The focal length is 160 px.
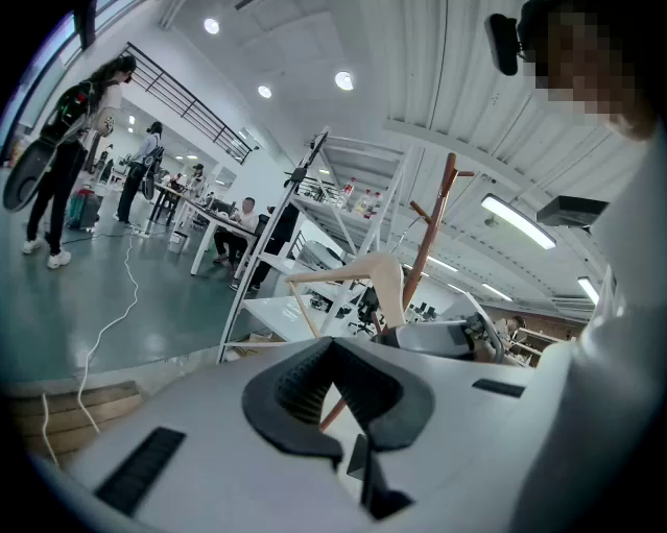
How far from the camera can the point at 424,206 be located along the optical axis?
2.541 meters

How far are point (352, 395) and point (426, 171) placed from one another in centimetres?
249.9

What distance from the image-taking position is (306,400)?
76mm

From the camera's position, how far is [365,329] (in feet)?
8.861

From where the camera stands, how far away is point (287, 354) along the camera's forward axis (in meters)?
0.081

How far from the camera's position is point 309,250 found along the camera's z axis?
121.6 centimetres

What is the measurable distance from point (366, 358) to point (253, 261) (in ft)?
2.746

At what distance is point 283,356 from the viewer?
0.079 metres

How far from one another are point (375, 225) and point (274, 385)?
0.636 metres

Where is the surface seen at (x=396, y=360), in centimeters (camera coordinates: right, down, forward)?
(3.3, 5.0, 7.4)

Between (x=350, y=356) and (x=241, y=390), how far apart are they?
0.198 feet

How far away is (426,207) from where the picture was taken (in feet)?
8.338

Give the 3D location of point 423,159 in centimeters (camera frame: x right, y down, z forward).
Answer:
(112.3, -134.7, 159.0)

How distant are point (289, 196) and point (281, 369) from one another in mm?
828

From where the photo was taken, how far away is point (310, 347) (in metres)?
0.092

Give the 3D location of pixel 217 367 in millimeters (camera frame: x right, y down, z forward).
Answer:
(-58, 51, 61)

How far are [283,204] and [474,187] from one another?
2278mm

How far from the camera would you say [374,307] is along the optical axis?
2.681m
